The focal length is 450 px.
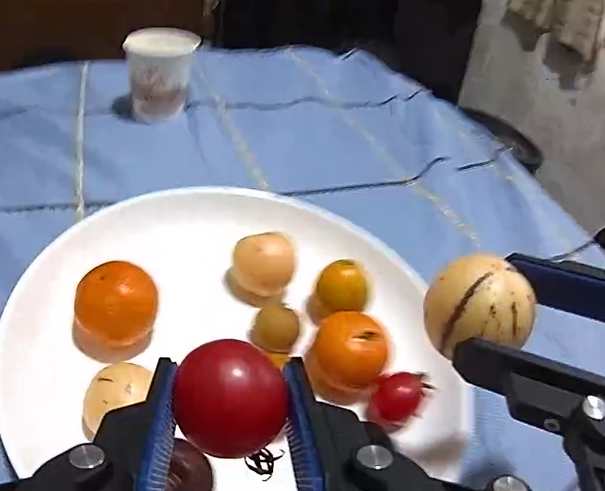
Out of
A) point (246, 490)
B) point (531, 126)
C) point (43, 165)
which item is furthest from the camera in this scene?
point (531, 126)

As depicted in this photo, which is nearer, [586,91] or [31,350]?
[31,350]

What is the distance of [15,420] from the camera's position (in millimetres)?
160

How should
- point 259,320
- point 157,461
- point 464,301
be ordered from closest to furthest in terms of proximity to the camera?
point 157,461 < point 464,301 < point 259,320

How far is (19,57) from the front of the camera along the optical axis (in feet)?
3.132

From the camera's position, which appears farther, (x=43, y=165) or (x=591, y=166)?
(x=591, y=166)

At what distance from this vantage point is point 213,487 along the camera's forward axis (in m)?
0.178

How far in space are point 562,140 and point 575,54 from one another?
311 mm

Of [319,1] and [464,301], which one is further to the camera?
[319,1]

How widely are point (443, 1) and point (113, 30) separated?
3.639 ft

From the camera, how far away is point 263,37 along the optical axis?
121.5 centimetres

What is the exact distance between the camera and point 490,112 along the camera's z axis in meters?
1.656

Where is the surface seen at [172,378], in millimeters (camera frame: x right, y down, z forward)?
(-32, 33, 106)

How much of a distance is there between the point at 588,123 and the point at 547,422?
157.5cm

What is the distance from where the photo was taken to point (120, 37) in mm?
1077

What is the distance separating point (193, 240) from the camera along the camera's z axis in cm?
29.7

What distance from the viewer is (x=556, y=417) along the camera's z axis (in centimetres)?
10.4

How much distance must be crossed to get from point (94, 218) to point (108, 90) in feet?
0.915

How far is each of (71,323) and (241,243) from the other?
0.111m

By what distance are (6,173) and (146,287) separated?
8.59 inches

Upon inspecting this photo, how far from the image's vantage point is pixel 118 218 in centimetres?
27.2

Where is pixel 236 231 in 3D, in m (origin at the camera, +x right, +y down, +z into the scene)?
(-0.046, -0.010, 0.313)

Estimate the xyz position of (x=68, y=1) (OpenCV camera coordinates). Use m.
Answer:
(-0.584, -0.657, 0.947)
